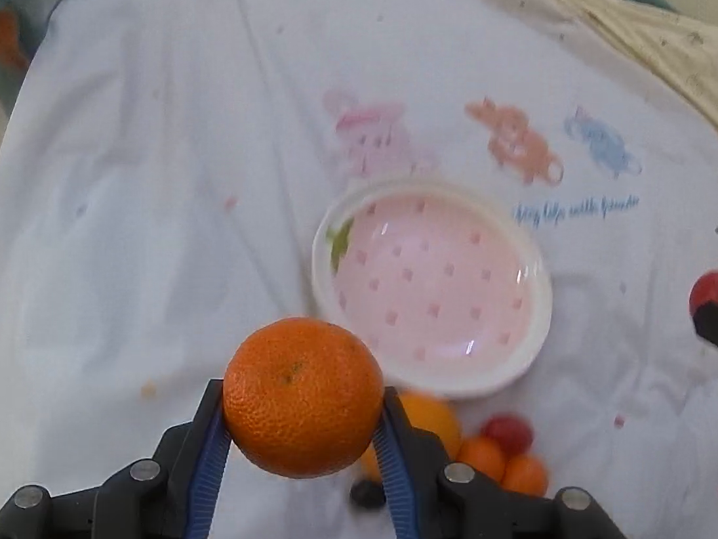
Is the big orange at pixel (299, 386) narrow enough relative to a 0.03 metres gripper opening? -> No
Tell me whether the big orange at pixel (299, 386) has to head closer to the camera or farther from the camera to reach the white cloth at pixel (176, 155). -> Farther
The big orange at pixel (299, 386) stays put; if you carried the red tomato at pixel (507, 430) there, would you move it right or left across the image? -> Left
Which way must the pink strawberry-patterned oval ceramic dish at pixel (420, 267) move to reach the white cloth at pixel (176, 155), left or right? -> Left
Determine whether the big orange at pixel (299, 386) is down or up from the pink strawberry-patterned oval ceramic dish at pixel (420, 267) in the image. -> Down
